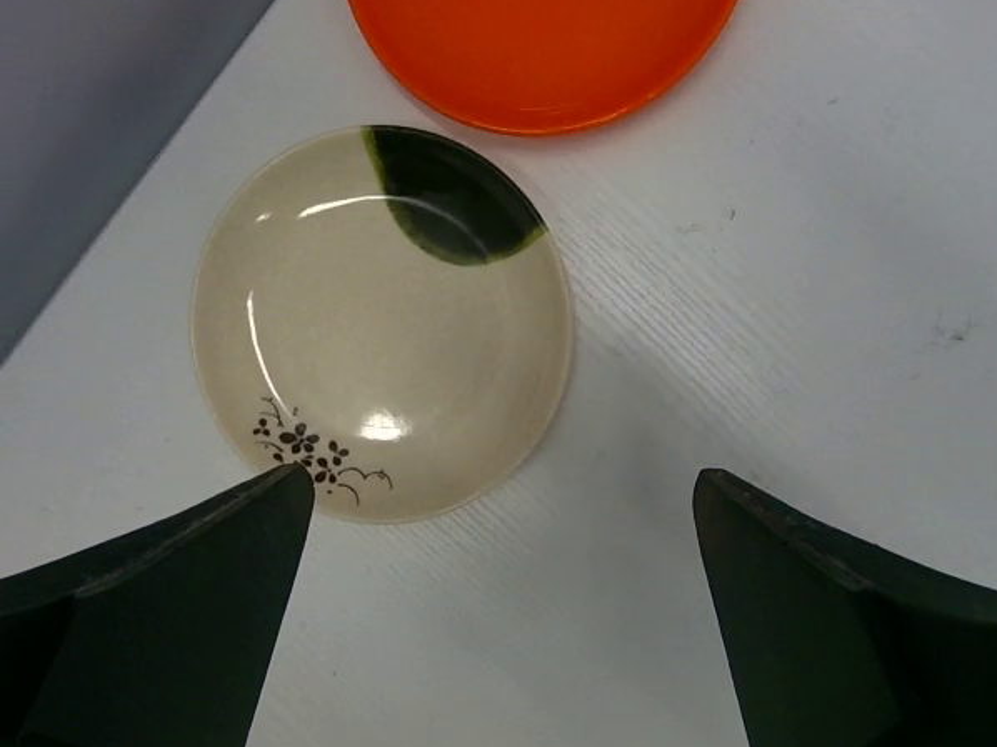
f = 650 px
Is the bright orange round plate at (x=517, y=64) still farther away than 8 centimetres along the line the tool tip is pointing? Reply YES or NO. YES
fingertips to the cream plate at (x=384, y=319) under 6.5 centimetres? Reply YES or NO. NO
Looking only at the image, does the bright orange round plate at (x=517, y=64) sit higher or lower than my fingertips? higher
